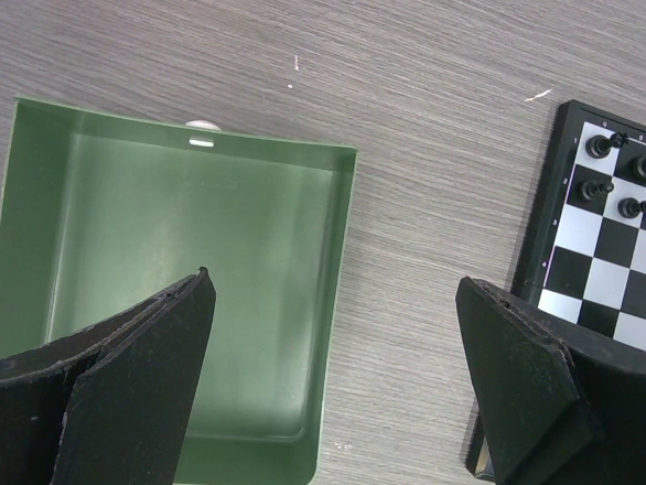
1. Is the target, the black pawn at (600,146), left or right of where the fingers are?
right
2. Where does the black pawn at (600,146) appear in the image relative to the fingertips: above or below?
above
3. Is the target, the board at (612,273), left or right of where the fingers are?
right
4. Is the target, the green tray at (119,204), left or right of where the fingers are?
left
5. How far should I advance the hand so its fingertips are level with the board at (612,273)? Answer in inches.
3.9 in
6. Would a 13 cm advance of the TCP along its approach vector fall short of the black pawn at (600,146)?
yep
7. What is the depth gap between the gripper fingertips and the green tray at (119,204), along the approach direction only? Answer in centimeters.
11.8 cm
